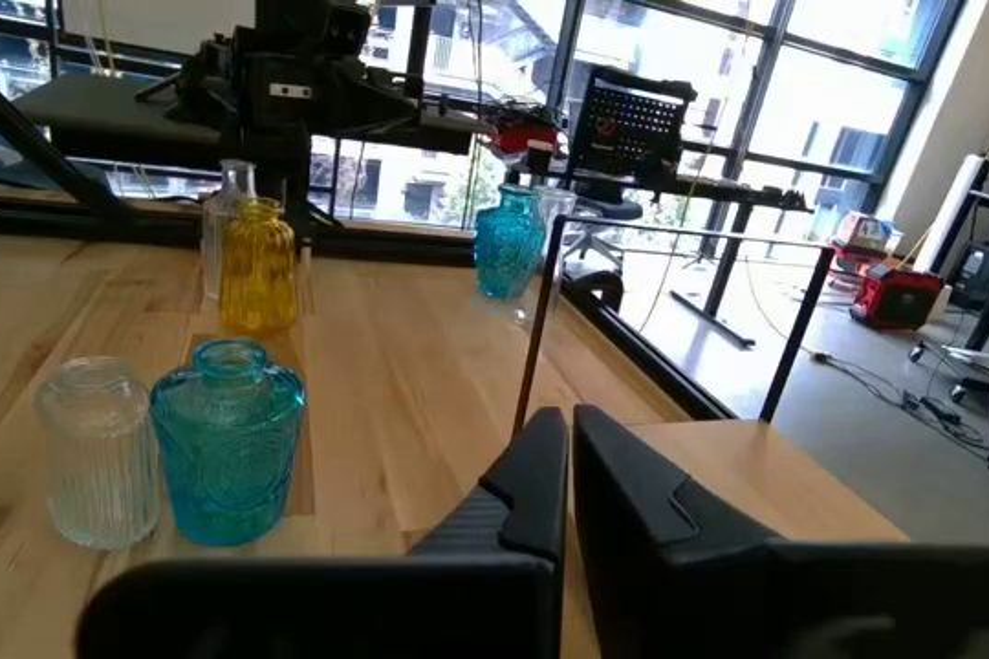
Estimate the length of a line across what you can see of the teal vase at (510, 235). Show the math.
True size ~ 13.0 cm
Endpoints: (510, 185), (510, 299)
Apparent size = 299 - 185 = 114 px
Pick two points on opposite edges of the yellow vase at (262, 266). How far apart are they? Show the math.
True size ~ 5.6 cm
Endpoints: (224, 266), (295, 266)
Apparent size = 295 - 224 = 71 px
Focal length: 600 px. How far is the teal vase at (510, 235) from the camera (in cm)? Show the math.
Depth = focal length * true size / apparent size = 600 * 13.0 / 114 = 68.4 cm
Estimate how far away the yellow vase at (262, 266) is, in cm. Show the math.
Depth = focal length * true size / apparent size = 600 * 5.6 / 71 = 47.3 cm
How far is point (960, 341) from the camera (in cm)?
361.7
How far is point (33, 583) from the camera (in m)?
0.26
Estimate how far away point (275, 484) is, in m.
0.30
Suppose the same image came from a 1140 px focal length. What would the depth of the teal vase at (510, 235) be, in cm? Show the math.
Depth = focal length * true size / apparent size = 1140 * 13.0 / 114 = 130.0 cm
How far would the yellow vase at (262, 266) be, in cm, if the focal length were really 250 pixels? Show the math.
Depth = focal length * true size / apparent size = 250 * 5.6 / 71 = 19.7 cm
